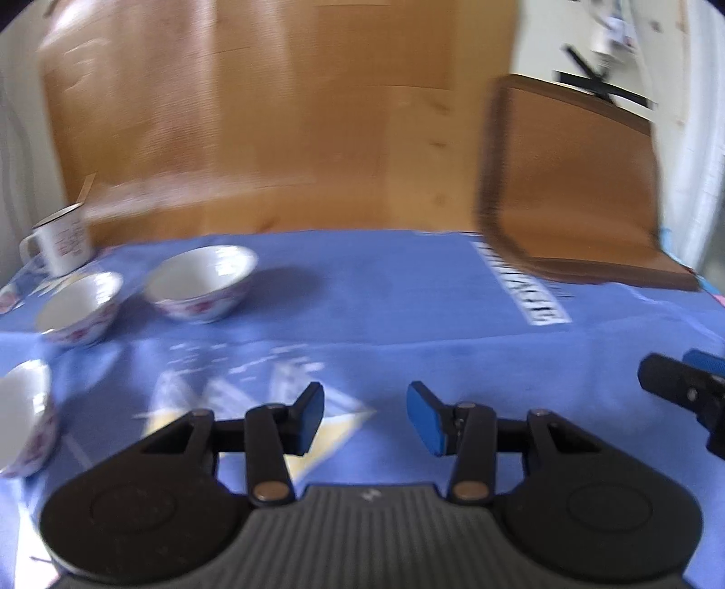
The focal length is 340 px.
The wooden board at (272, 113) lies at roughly 39.1cm from the camera.
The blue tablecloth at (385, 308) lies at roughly 27.0cm from the camera.
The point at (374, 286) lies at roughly 30.0cm from the camera.
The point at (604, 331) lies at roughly 23.0cm from the camera.
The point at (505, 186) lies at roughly 42.5cm from the camera.
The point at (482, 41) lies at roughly 33.1cm from the camera.
